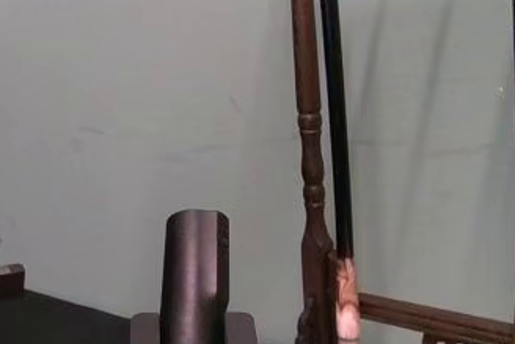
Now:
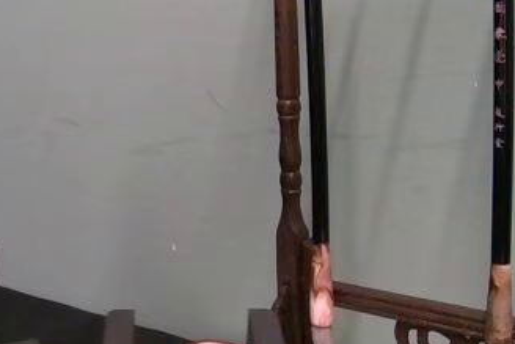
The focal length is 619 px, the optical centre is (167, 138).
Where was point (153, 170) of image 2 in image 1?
[178, 178]
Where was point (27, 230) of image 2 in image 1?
[57, 237]
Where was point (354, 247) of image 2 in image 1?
[381, 255]
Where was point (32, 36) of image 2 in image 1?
[55, 47]
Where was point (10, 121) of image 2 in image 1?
[37, 131]
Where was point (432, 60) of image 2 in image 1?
[456, 65]
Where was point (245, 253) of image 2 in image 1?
[272, 259]
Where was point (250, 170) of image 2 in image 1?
[275, 177]
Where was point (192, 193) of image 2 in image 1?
[217, 201]
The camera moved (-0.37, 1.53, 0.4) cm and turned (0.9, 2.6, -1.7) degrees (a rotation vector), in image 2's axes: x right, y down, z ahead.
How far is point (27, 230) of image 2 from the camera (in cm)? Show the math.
In image 1: (57, 237)
Lens distortion: small
Without the rotation = (57, 237) rotated by (-0.9, -2.6, 1.7) degrees = (24, 244)
Disparity in y = 244 − 230 = 14 px
Pixels from centre = 244 − 138 = 106 px
Depth = (focal length × move down − pixels from centre × move ahead) / disparity = (619 × 1.53 − 106 × 0.4) / 14 = (947.07 − 42.4) / 14 = 904.67 / 14 = 64.6 cm
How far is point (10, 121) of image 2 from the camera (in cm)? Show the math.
In image 1: (37, 131)
Lens distortion: small
Without the rotation = (37, 131) rotated by (-0.9, -2.6, 1.7) degrees = (8, 136)
Disparity in y = 136 − 121 = 15 px
Pixels from centre = 136 − 138 = -2 px
Depth = (focal length × move down − pixels from centre × move ahead) / disparity = (619 × 1.53 − (-2) × 0.4) / 15 = (947.07 − (-0.8)) / 15 = 947.87 / 15 = 63.2 cm
